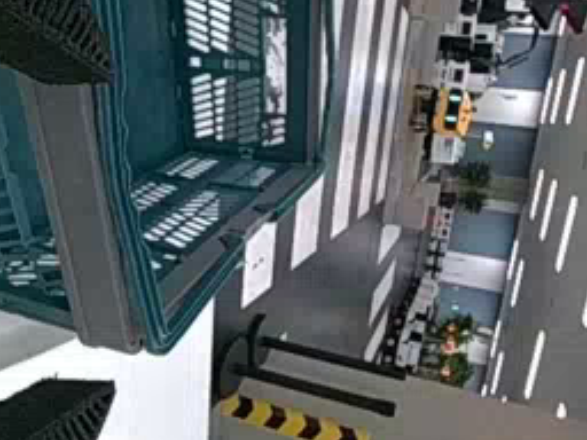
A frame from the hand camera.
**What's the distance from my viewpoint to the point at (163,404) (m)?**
approx. 0.59 m

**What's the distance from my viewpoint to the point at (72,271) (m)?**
approx. 0.24 m

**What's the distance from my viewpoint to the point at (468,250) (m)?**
approx. 13.71 m

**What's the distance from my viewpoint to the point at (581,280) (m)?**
approx. 6.44 m

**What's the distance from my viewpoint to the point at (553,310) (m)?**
approx. 7.62 m

